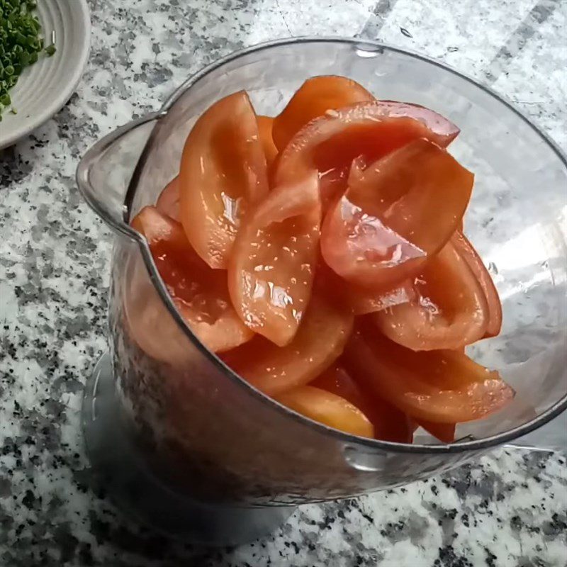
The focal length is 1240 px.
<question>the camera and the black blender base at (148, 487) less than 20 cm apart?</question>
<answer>nope</answer>
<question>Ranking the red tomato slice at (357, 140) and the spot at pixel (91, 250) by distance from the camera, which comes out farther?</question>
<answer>spot at pixel (91, 250)</answer>
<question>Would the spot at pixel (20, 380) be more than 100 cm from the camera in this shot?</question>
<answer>nope</answer>
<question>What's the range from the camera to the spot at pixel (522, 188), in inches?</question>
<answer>19.7</answer>
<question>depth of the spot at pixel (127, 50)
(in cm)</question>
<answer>61.7</answer>
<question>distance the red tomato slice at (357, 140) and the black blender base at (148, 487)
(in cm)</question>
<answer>16.0</answer>
